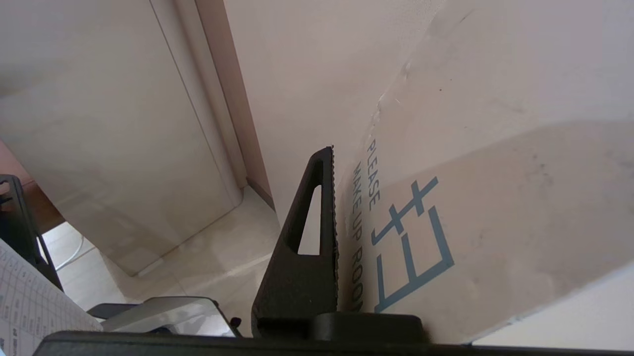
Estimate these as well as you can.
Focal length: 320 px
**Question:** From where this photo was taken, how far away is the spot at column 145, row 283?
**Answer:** I'd estimate 1013 millimetres.

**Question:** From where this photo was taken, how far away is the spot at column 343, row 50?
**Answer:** I'd estimate 325 millimetres.

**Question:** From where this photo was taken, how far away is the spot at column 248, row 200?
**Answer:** I'd estimate 1176 millimetres.

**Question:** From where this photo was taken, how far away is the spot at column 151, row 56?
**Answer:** I'd estimate 711 millimetres.

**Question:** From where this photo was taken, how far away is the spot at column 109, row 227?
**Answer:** I'd estimate 863 millimetres.

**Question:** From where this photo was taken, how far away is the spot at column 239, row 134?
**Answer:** I'd estimate 1004 millimetres.

